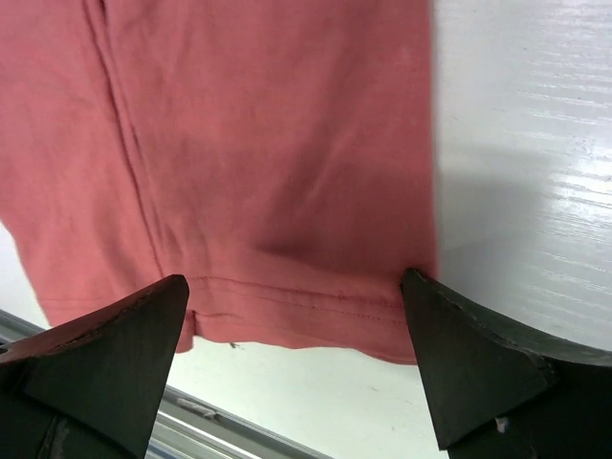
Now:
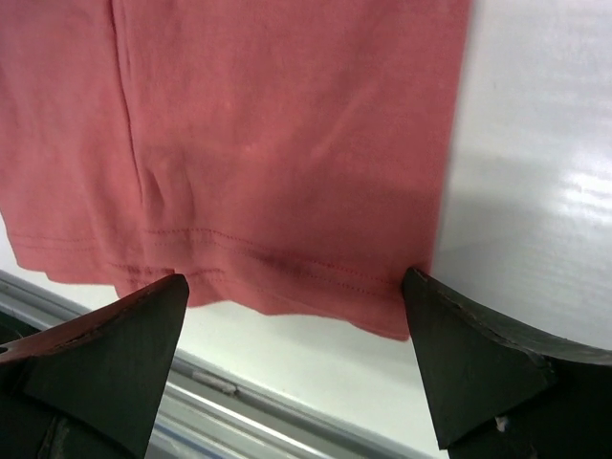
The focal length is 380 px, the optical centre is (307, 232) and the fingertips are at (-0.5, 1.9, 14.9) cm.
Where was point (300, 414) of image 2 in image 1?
[284, 441]
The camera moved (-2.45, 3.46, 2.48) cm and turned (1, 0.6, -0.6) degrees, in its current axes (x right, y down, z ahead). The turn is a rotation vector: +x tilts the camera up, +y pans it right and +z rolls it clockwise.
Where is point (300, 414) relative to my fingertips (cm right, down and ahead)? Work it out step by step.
In image 1: (284, 441)
Lens distortion: small
Without the rotation = (284, 441) rotated by (-1, -0.6, 0.6) degrees = (278, 450)
Shift in y = 450 - 414 = 36 px
Pixels from centre = 450 - 232 = 218 px
Depth = (focal length * move down - pixels from centre * move ahead) / shift = (380 * 3.46 - 218 * 2.48) / 36 = (1314.8 - 540.64) / 36 = 774.16 / 36 = 21.5 cm
Right of the camera: about -0.4 cm
Down from the camera: about 10.4 cm
Offset = (right, down, depth) - fingertips = (-0.4, 10.4, 21.5) - (-0.5, 1.9, 14.9) = (0.1, 8.5, 6.6) cm
Between the fingers? no
